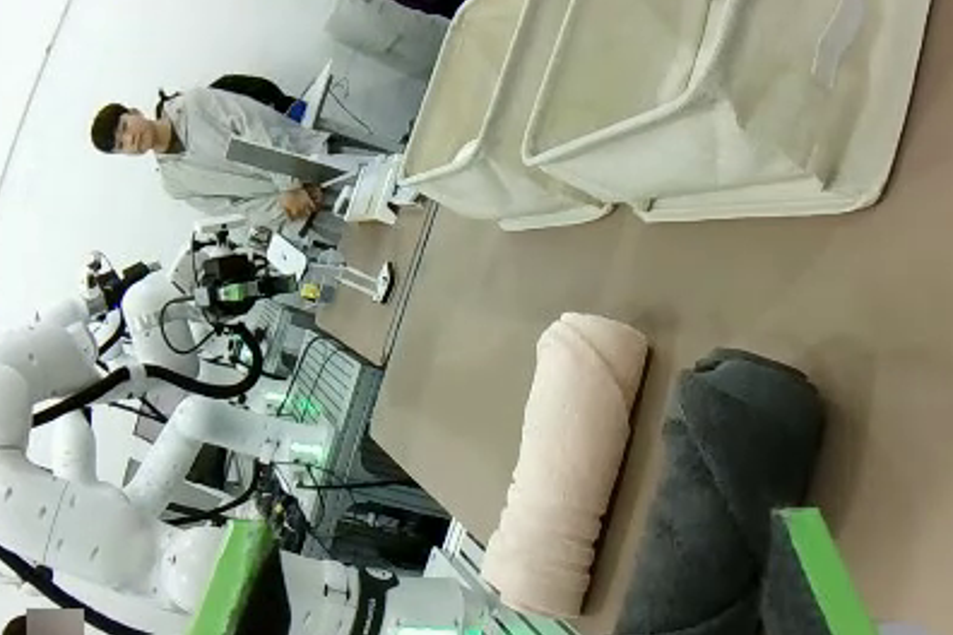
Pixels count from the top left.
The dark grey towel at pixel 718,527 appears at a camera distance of 41.6 cm.
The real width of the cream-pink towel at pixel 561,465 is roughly 7.5 cm.
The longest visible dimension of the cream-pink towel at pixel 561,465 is 21.3 cm.
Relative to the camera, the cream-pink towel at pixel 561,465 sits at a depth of 59.3 cm.
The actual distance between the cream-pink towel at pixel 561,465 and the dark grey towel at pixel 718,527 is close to 19.2 cm.
